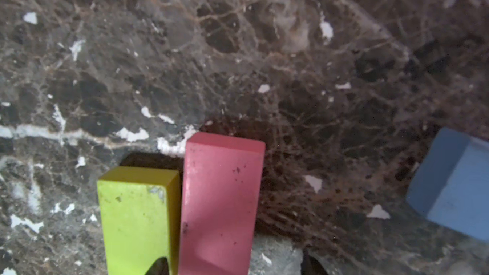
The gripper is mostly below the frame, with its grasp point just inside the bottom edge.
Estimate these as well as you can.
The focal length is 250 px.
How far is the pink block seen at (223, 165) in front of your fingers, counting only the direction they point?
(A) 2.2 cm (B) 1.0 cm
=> B
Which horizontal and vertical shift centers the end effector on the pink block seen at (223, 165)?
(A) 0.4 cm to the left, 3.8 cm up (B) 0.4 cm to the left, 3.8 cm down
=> A
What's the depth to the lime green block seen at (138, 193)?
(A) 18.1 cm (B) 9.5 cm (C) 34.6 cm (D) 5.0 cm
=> B
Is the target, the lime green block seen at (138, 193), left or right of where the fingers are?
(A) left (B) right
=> A
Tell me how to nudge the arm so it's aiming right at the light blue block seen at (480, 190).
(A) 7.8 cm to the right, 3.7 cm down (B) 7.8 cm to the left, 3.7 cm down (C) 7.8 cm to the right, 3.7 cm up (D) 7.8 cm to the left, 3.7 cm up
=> C
